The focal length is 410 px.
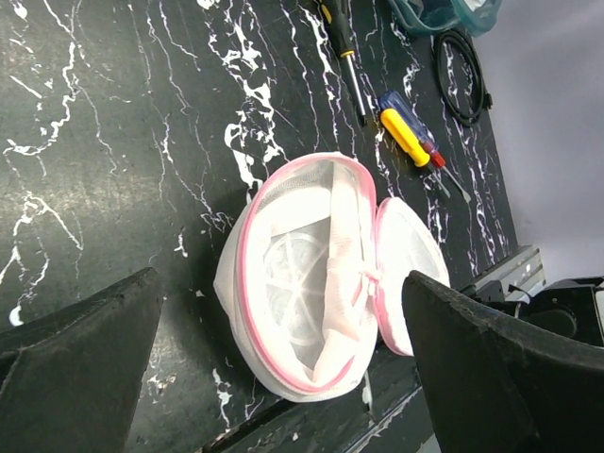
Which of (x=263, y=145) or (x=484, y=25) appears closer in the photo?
(x=263, y=145)

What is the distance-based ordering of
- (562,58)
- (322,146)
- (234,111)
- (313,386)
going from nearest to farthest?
(313,386) < (234,111) < (322,146) < (562,58)

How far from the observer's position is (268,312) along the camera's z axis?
0.30 meters

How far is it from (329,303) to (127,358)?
0.22m

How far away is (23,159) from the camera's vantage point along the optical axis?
214 mm

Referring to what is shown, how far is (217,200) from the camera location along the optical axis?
0.30 m

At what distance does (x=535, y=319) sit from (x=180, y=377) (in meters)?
0.38

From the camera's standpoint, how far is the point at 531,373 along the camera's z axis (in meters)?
0.07

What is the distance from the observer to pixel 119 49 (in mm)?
261

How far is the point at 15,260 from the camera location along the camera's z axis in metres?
0.20

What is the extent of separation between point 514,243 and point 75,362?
71.8cm

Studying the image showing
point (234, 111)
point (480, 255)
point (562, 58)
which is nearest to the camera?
point (234, 111)

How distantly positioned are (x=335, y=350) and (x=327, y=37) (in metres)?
0.31

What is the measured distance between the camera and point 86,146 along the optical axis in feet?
0.78

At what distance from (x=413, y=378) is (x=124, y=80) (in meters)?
0.39

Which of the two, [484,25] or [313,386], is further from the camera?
[484,25]

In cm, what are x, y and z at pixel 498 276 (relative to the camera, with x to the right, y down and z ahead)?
(29.3, 7.5, 61.6)

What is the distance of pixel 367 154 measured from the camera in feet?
1.42

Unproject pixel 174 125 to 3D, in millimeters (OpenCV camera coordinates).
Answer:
(-89, -71, 281)

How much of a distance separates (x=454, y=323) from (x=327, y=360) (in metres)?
0.19

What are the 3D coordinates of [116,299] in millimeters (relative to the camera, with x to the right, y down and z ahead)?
(-50, 20, 108)

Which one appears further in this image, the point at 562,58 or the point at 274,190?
the point at 562,58

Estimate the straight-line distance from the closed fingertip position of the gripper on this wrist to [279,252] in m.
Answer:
0.18

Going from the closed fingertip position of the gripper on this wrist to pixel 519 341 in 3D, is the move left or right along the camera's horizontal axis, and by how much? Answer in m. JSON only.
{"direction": "right", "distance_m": 0.052}

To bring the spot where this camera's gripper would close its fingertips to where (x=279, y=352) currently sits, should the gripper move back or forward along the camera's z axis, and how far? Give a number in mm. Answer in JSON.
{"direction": "forward", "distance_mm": 105}

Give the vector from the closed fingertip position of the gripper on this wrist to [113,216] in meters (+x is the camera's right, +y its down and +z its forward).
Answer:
(-0.107, -0.025, 0.094)

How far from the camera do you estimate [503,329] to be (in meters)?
0.09
